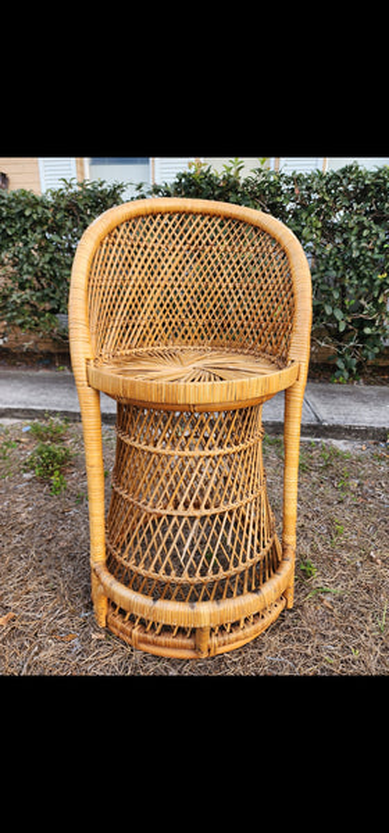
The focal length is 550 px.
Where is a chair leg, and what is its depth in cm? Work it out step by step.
Location: (95, 492)
Endpoints: (86, 386), (100, 625)
Size in pixels = √((100 − 86)² + (625 − 386)²) = 239 px
Physical size ≈ 49.0 cm
Distance from the camera = focal length × physical size ÷ size in pixels = 550 × 49.0 ÷ 239 = 112.8 cm
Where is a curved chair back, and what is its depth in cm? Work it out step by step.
Location: (189, 282)
Endpoints: (72, 279), (309, 285)
Size in pixels = √((309 − 72)² + (285 − 279)²) = 237 px
Physical size ≈ 58.7 cm
Distance from the camera = focal length × physical size ÷ size in pixels = 550 × 58.7 ÷ 237 = 136.2 cm
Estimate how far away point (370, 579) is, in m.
1.326
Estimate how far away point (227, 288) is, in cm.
147.1
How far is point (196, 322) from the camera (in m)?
1.477
